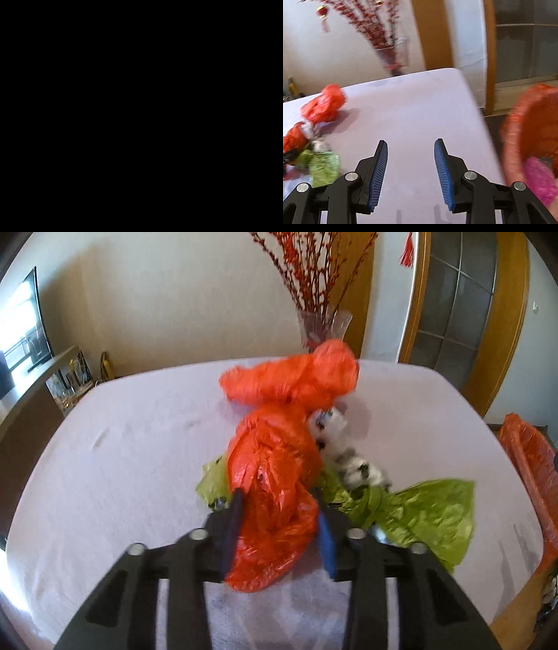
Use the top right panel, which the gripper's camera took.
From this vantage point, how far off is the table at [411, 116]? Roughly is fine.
About 29 cm

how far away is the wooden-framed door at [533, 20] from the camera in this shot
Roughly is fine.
About 93 cm

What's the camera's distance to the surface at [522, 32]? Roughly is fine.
About 101 cm

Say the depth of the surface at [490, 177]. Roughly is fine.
About 18 cm

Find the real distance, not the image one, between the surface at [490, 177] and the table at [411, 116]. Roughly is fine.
About 17 cm

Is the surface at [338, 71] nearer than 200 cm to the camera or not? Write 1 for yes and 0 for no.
1

